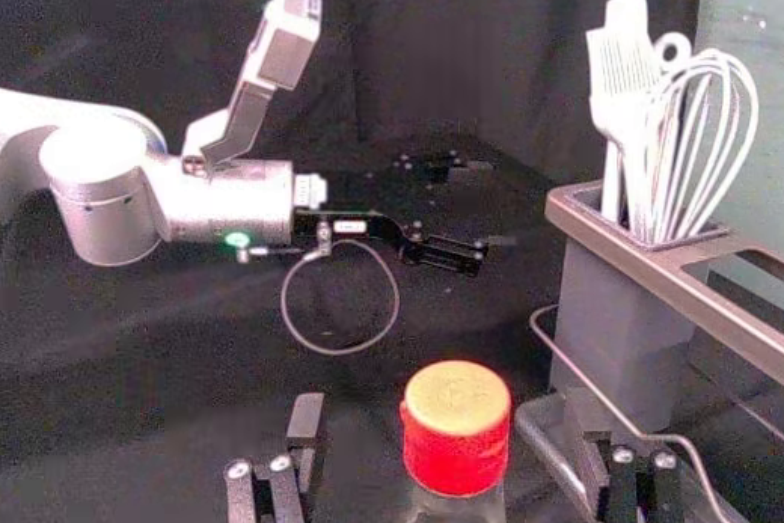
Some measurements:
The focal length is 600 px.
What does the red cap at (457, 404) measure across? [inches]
about 1.1 inches
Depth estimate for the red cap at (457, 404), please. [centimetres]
about 15.7 centimetres
